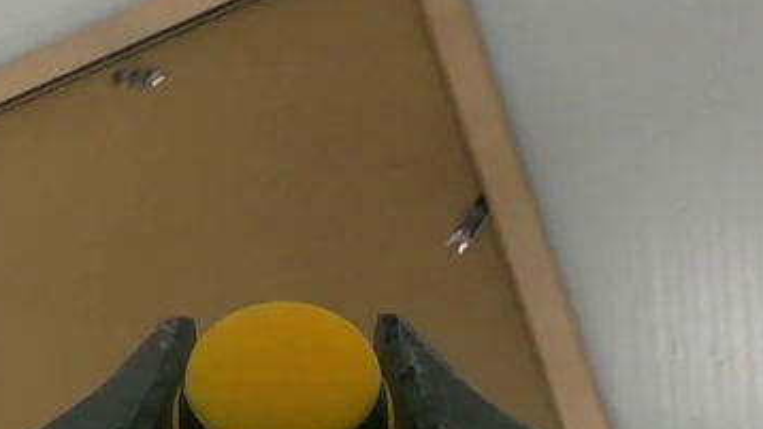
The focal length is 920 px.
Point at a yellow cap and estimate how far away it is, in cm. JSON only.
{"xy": [284, 376], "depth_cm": 10.6}
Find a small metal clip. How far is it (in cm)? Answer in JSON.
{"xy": [472, 220], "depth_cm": 34.3}
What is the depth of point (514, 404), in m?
0.34
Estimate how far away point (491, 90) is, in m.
0.34
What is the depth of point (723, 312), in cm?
32.0
